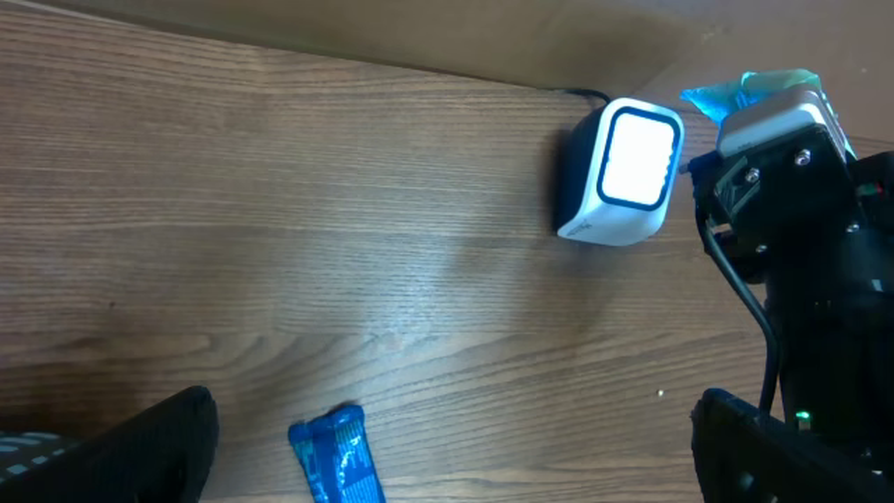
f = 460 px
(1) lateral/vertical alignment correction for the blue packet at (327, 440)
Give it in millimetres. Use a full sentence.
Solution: Aiming the tool tip at the blue packet at (327, 440) without moving forward requires 95 mm to the left and 215 mm down.
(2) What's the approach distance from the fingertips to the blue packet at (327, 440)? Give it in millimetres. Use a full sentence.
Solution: Ignoring sideways offset, the blue packet at (327, 440) is ahead of the fingertips along the gripper's pointing direction by 181 mm.
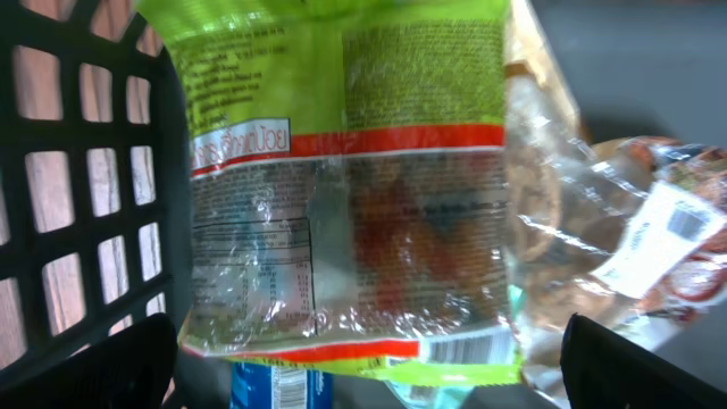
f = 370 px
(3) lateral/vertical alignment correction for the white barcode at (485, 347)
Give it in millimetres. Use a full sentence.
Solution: Aiming the tool tip at the white barcode at (485, 347) without moving forward requires 46 mm to the right and 39 mm down.
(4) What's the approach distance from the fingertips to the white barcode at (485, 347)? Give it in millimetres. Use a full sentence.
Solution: Ignoring sideways offset, the white barcode at (485, 347) is ahead of the fingertips along the gripper's pointing direction by 32 mm.
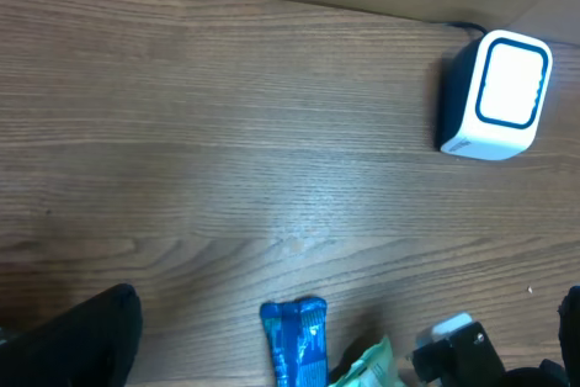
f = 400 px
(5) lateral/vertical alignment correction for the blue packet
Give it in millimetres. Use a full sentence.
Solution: Aiming the tool tip at the blue packet without moving forward requires 49 mm to the left and 216 mm down.
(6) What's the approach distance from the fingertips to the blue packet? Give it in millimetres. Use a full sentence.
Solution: Ignoring sideways offset, the blue packet is ahead of the fingertips along the gripper's pointing direction by 197 mm.
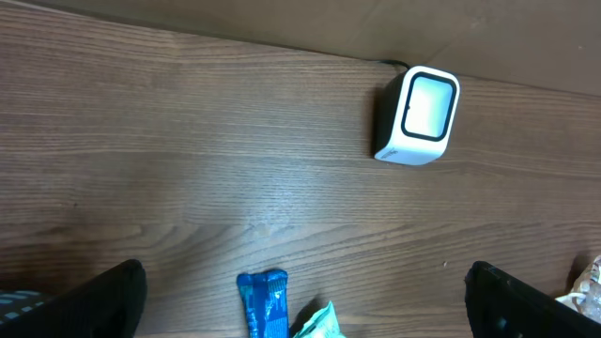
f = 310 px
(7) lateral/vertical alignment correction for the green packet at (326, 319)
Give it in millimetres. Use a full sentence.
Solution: Aiming the tool tip at the green packet at (326, 319) without moving forward requires 29 mm to the right and 265 mm down.
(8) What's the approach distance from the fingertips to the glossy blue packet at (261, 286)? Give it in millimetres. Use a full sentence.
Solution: Ignoring sideways offset, the glossy blue packet at (261, 286) is ahead of the fingertips along the gripper's pointing direction by 197 mm.
